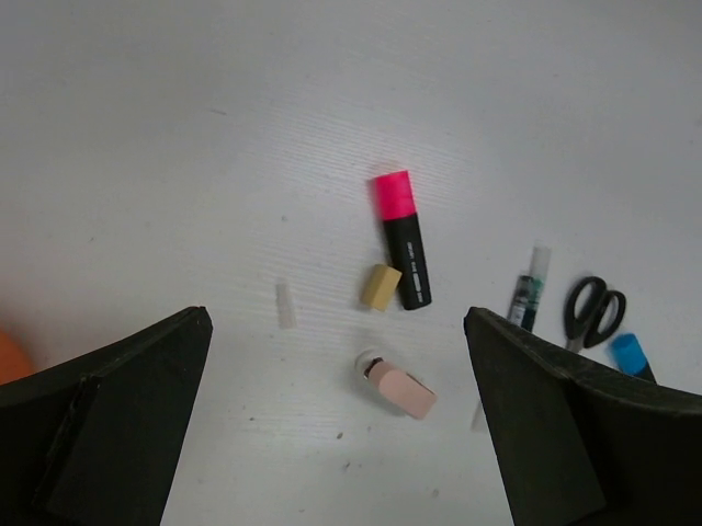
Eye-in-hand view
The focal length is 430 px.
How close are the fingertips to the pinkish eraser at (393, 382), distance-wise?
[1] 0.354 m
[2] 0.168 m
[3] 0.744 m
Answer:
2
